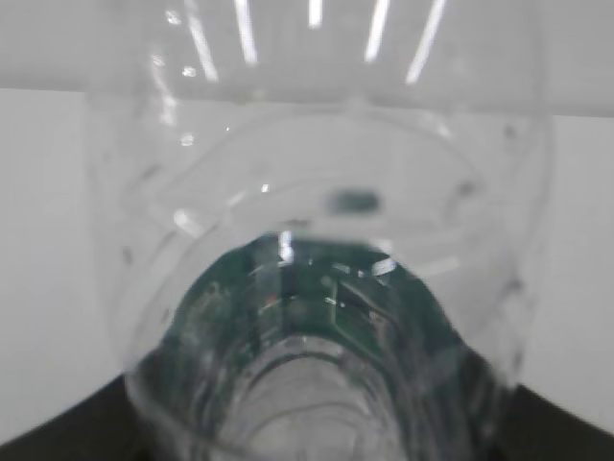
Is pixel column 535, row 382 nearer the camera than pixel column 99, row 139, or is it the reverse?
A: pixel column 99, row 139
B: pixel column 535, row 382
B
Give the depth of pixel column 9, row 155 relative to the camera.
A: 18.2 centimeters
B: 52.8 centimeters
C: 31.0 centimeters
C
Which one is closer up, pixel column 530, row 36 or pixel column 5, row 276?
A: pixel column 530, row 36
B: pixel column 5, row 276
B
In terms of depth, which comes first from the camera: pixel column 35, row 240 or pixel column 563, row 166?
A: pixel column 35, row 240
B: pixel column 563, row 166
A
